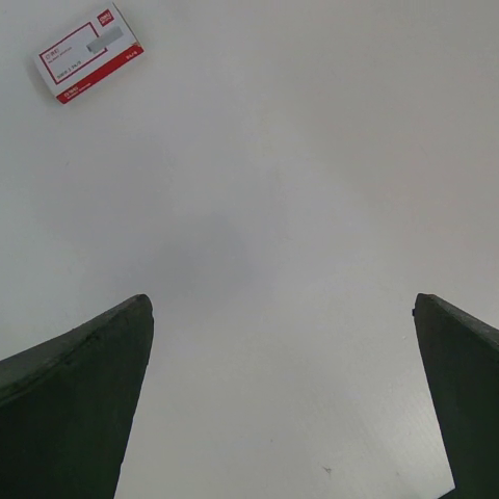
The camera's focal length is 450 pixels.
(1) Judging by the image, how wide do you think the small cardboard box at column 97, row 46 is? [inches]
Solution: Just about 1.7 in.
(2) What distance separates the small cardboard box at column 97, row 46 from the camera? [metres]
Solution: The small cardboard box at column 97, row 46 sits about 0.303 m away.
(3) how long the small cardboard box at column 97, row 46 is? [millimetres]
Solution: About 68 mm.
